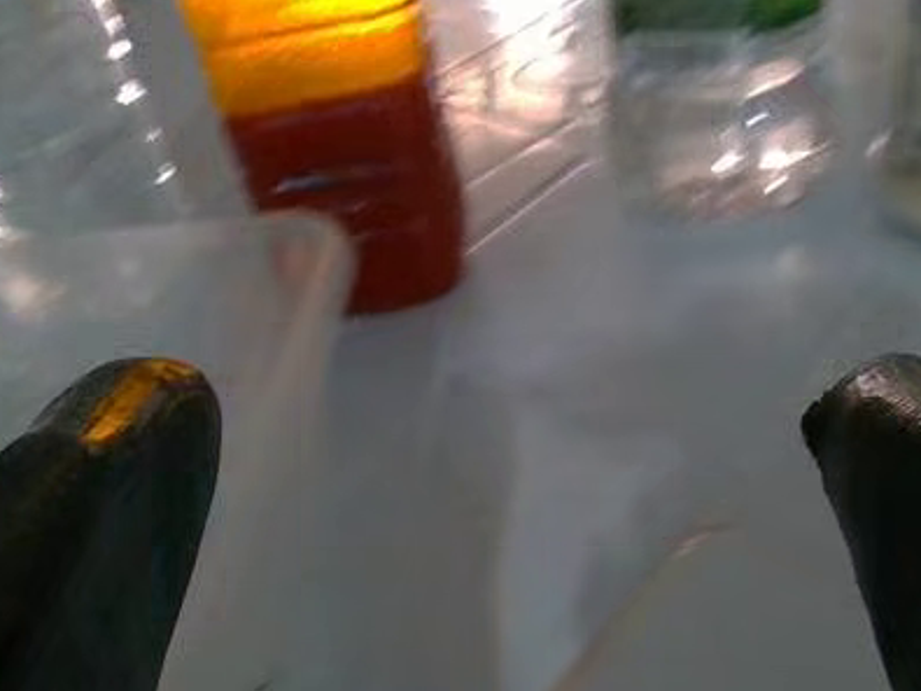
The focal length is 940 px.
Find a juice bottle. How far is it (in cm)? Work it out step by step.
Position in the image: (297, 10)
Edge pixels: (204, 65), (422, 22)
Apparent size = sqrt((422 - 204)^2 + (65 - 22)^2) = 222 px
Real size: about 5.3 cm
Distance from the camera = focal length * real size / apparent size = 940 * 5.3 / 222 = 22.4 cm
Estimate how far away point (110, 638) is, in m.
0.072
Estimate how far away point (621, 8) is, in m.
0.247
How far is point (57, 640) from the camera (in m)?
0.064
